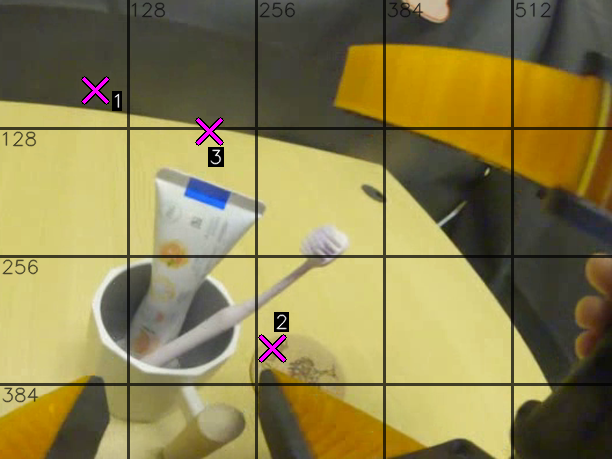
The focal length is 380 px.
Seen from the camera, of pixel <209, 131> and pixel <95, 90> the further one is pixel <209, 131>.
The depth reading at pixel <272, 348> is 0.350 metres.
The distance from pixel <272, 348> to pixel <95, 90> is 0.561 metres.
